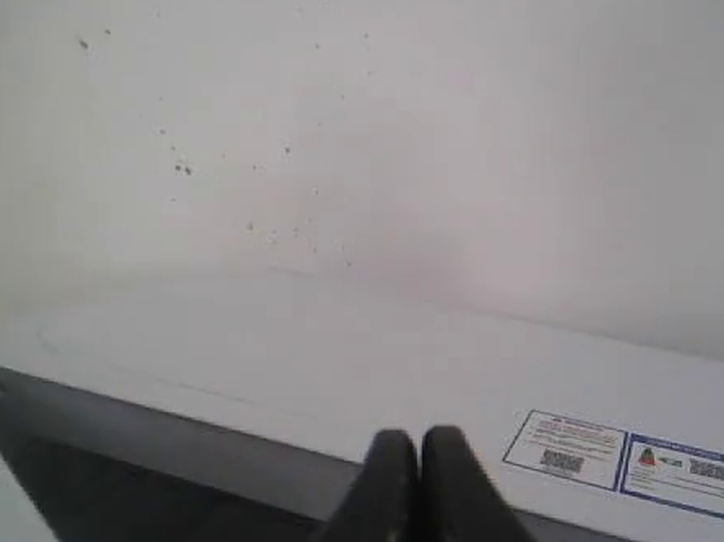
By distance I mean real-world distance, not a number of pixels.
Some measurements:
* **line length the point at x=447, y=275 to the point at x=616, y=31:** 0.206 m
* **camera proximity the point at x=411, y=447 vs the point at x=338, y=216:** The point at x=411, y=447
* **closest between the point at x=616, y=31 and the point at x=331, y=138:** The point at x=616, y=31
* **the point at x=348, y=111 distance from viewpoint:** 0.600 m
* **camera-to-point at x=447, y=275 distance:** 0.594 m
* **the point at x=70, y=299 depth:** 0.749 m
